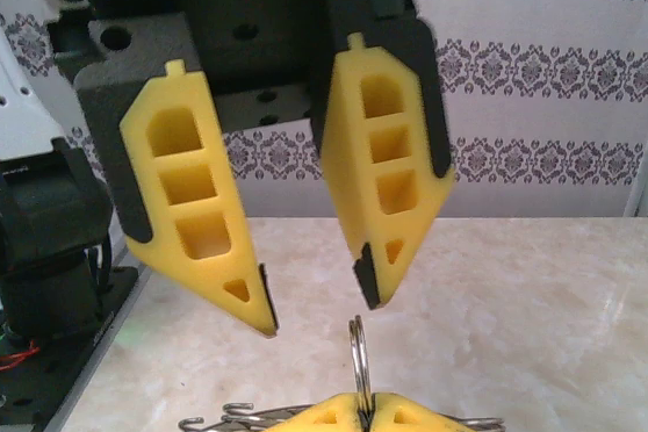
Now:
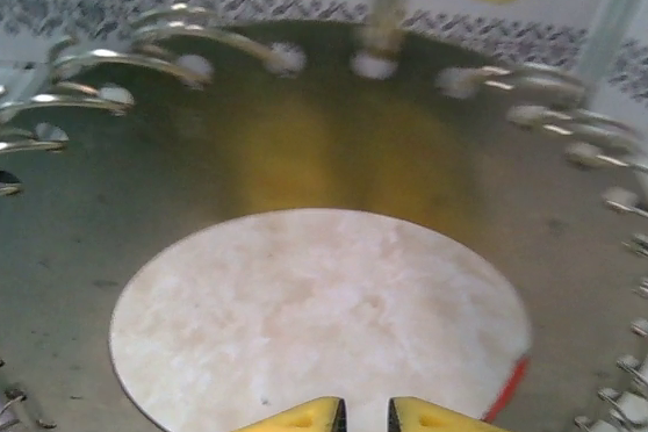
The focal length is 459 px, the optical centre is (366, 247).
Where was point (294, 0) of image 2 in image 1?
hidden
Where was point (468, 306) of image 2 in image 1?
[555, 419]
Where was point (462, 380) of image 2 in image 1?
out of view
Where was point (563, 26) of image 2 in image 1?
[618, 142]
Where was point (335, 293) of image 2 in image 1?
hidden
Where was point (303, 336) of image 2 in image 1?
out of view
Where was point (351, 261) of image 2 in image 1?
[425, 371]
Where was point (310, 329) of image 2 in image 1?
out of view
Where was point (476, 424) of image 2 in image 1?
on the gripper
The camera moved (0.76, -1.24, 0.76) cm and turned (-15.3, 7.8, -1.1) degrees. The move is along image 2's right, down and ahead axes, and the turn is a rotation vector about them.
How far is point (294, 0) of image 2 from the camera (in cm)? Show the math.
Same point in image 1: hidden, so can't triangulate
Estimated depth: about 57.9 cm
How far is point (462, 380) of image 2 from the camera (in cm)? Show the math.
Same point in image 1: out of view, so can't triangulate
Estimated depth: about 30.0 cm
